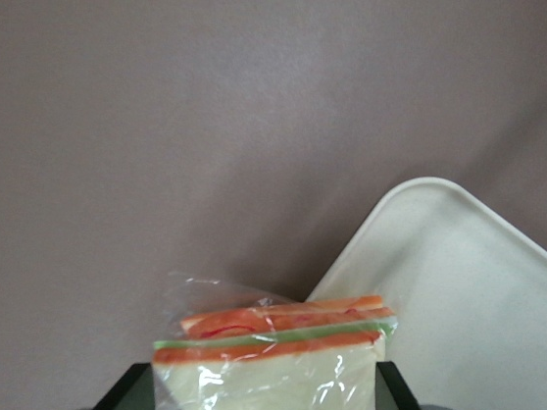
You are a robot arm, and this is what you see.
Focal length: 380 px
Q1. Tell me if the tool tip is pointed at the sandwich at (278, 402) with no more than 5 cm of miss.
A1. yes

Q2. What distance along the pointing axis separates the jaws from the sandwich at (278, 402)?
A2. around 0.6 in

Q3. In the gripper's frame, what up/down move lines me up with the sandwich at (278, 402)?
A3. down 1.0 in

